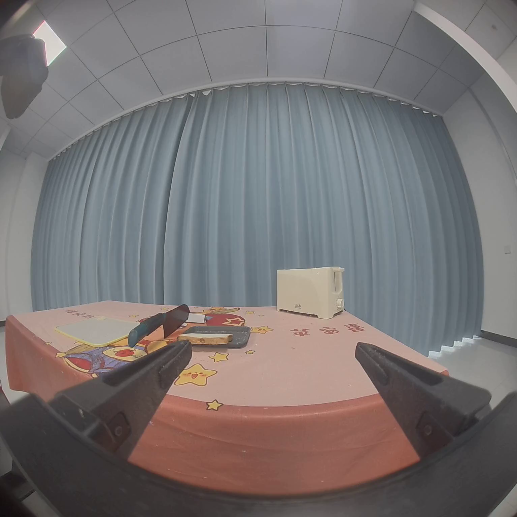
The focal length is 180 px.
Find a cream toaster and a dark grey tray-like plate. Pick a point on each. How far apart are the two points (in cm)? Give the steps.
Cream toaster: at (307, 291), depth ≈ 55.3 cm
Dark grey tray-like plate: at (240, 333), depth ≈ 38.6 cm
Offset across the image ≈ 19.7 cm
Depth offset = 55.3 − 38.6 = 16.7 cm
Straight-line distance = √(offset across the image² + depth offset²) = √(19.7² + 16.7²) = 25.8 cm
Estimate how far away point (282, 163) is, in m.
1.286
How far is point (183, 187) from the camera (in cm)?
127.0
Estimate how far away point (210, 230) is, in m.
1.243
